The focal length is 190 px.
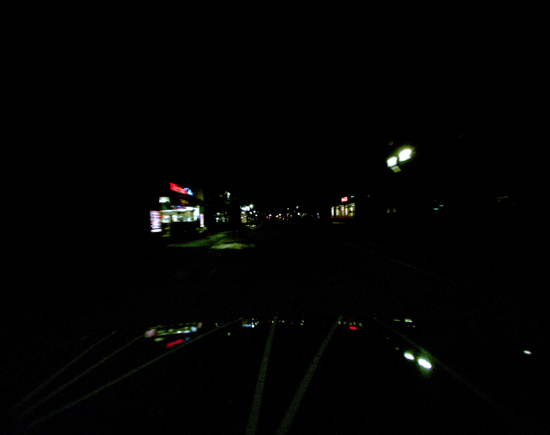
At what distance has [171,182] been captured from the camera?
13368 mm

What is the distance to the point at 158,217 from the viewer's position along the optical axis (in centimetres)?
1170

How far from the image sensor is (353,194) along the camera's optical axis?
15.0 meters

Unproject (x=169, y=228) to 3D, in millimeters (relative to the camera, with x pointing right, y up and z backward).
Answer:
(-7208, -610, -13065)

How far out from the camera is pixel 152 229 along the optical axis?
1112 cm

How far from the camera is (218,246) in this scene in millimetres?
11904

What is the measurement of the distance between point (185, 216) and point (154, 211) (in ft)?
23.6

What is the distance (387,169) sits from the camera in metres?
22.8

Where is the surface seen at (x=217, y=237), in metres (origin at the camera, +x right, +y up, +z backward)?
(-5.27, -1.60, -17.50)

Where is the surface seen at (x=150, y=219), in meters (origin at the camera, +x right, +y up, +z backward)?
(-7.20, 0.02, -11.09)

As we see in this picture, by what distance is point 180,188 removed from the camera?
47.9 feet

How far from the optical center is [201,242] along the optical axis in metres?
13.9

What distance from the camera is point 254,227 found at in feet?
81.7

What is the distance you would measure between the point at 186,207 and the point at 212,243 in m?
4.64
